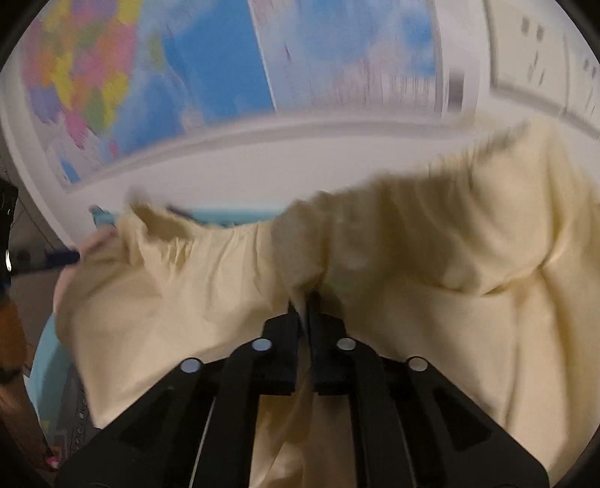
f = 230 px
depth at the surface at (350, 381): 0.063m
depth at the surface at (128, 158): 0.265m
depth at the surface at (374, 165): 0.190m
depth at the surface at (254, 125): 0.192m
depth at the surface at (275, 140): 0.199m
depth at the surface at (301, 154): 0.204m
